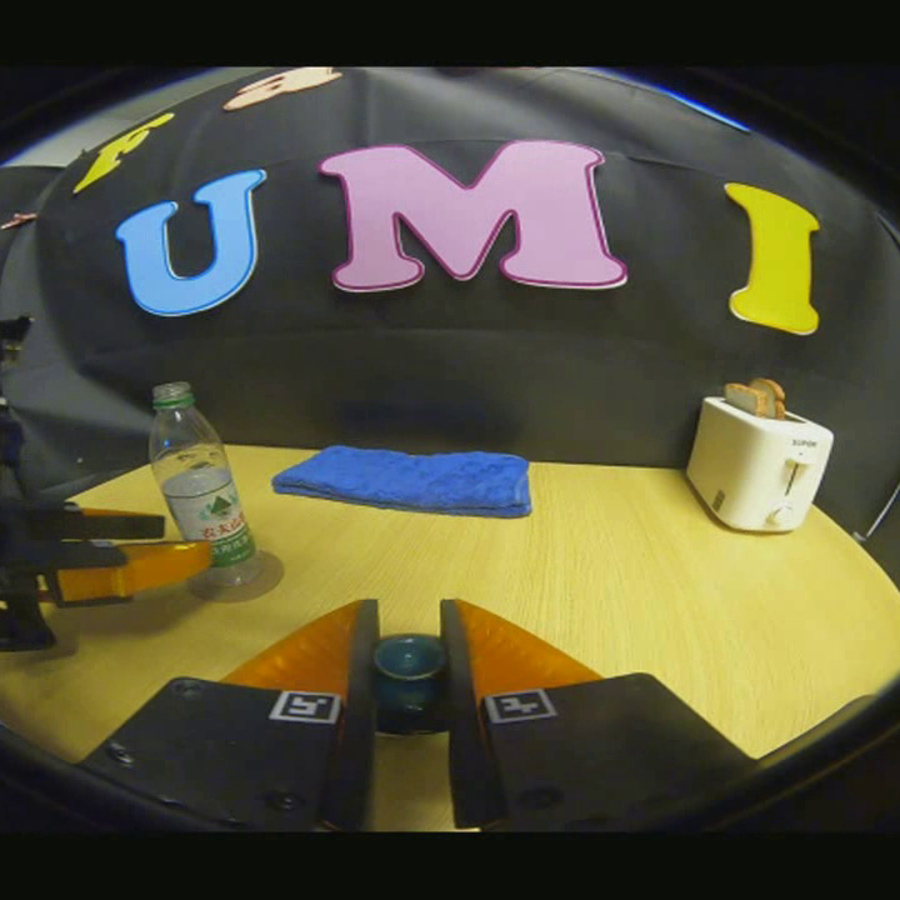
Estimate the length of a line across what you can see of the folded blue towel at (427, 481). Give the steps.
Real size ≈ 32.9 cm
Edges: (279, 474), (529, 487)
Apparent size = √((529 - 279)² + (487 - 474)²) = 250 px
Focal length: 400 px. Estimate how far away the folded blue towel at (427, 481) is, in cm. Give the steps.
Depth = focal length × real size / apparent size = 400 × 32.9 / 250 = 52.6 cm
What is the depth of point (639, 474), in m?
0.540
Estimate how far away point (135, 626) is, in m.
0.260
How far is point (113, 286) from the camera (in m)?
0.569
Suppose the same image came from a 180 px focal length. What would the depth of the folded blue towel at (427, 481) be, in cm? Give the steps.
Depth = focal length × real size / apparent size = 180 × 32.9 / 250 = 23.7 cm
